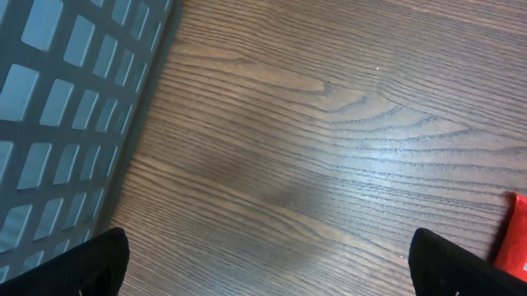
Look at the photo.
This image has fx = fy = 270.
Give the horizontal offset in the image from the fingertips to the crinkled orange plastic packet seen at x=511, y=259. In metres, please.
To be in line with the crinkled orange plastic packet seen at x=511, y=259, the fingertips should slide 0.195 m right.
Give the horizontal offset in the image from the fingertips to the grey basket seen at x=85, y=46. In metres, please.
To be in line with the grey basket seen at x=85, y=46, the fingertips should slide 0.099 m left.
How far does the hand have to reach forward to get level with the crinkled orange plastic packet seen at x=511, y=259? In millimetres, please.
The fingertips would come level with the crinkled orange plastic packet seen at x=511, y=259 after a forward move of 79 mm.
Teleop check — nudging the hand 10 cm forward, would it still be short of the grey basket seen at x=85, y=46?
No.
